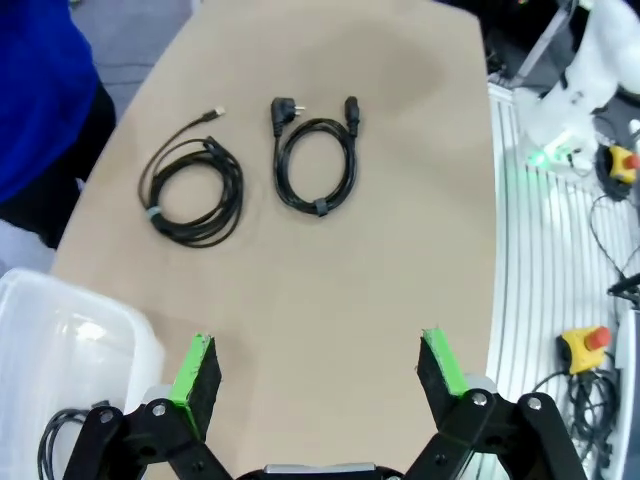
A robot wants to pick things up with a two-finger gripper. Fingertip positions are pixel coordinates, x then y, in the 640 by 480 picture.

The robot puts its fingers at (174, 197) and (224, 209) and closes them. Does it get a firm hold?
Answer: No

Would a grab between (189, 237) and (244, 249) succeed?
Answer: No

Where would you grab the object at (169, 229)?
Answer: [[215, 182], [247, 166]]

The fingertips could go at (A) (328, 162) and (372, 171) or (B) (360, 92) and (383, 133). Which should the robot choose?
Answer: A

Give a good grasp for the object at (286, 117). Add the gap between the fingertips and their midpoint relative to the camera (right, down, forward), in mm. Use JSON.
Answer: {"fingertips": [[258, 122], [312, 142]], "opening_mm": 86, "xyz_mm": [-48, -164, 497]}

